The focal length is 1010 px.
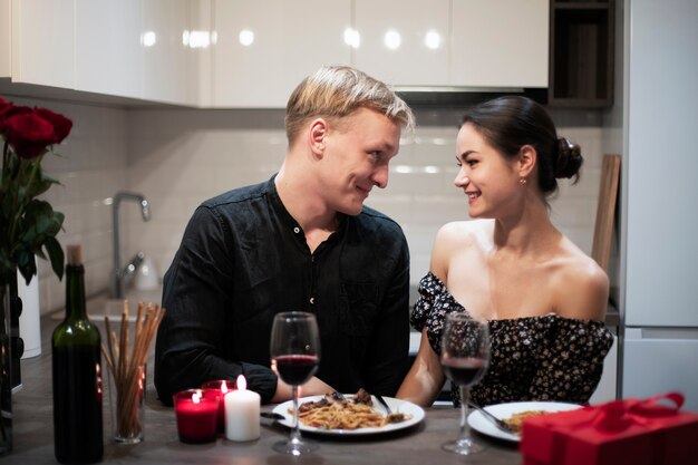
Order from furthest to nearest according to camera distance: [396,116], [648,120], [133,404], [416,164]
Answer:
[416,164] → [648,120] → [396,116] → [133,404]

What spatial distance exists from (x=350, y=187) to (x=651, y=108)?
1.66m

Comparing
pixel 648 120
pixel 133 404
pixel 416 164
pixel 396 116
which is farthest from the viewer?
pixel 416 164

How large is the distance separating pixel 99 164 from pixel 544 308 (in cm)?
219

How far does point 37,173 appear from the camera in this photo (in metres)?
1.66

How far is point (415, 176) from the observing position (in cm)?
424

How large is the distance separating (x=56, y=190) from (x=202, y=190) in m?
0.86

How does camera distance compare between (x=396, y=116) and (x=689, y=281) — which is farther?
(x=689, y=281)

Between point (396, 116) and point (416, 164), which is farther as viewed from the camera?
point (416, 164)

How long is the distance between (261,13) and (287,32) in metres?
0.13

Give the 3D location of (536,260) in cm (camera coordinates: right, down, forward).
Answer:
(47, 7, 251)

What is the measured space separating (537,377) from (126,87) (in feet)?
5.17

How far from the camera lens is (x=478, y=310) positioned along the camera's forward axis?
2.52 metres

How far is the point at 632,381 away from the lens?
11.7 ft

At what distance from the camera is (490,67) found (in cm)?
384

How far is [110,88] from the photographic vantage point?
116 inches

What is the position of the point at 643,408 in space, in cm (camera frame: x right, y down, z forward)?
(46, 27, 157)

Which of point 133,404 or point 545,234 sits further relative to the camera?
point 545,234

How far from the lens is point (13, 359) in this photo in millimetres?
2232

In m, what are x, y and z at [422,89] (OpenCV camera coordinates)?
(0.28, -0.55, 3.86)

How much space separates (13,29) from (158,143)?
6.67ft

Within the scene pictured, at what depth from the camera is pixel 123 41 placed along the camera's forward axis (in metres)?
3.07

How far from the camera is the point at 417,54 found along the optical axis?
384 centimetres
